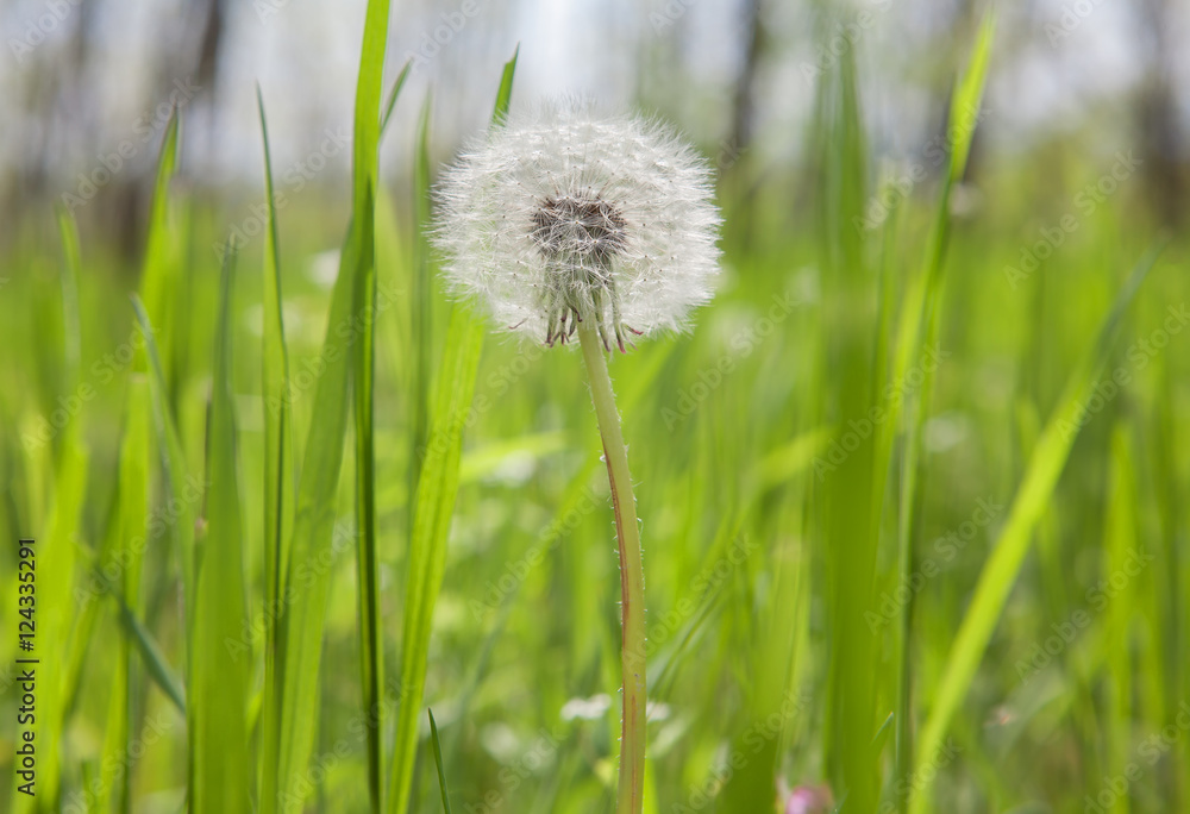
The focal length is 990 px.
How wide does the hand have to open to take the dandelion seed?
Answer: Around 0.045 m across.
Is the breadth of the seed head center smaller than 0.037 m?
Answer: yes
